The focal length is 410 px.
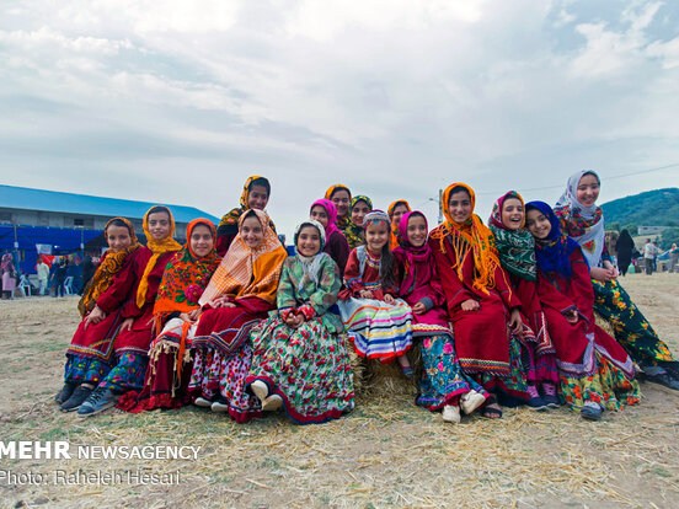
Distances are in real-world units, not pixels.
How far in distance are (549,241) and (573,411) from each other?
154 centimetres

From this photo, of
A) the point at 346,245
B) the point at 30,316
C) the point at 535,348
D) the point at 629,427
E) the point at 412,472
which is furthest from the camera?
the point at 30,316

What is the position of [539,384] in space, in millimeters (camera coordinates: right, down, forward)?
(1800, 1169, 3600)

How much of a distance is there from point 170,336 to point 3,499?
4.93 ft

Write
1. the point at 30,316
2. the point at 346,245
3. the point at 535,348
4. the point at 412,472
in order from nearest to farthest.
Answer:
the point at 412,472
the point at 535,348
the point at 346,245
the point at 30,316

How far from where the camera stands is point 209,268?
4258mm

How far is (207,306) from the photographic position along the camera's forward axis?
3864 millimetres

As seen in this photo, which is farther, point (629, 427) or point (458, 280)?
point (458, 280)

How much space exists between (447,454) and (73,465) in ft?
7.88

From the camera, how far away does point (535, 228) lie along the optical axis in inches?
155

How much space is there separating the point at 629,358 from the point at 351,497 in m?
3.08

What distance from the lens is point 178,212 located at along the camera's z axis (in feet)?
129

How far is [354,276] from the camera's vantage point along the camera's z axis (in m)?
4.13

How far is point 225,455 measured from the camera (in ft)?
8.94

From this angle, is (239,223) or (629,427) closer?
(629,427)

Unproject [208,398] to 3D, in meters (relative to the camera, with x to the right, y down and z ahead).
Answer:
(-1.13, 1.25, 3.56)

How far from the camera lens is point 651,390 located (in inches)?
151

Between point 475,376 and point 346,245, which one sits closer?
point 475,376

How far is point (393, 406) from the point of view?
352 centimetres

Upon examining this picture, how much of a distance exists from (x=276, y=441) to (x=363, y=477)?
806 mm

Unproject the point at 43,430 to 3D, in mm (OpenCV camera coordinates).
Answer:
(-2279, 1362, 3202)

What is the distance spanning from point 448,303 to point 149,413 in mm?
2811

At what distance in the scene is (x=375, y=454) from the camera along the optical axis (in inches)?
106
